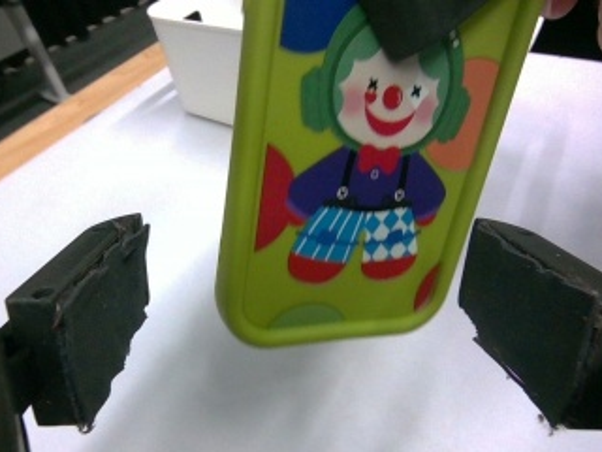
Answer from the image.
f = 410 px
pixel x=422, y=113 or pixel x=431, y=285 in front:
pixel x=422, y=113
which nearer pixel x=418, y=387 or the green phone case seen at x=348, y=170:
the green phone case seen at x=348, y=170
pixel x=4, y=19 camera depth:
138.4 centimetres
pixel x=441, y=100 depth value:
10.8 centimetres
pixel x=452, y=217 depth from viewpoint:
12.5 centimetres
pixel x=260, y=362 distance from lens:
21.9 centimetres
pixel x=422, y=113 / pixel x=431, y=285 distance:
5.5 centimetres
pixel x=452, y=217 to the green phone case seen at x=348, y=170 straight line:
3.9 centimetres
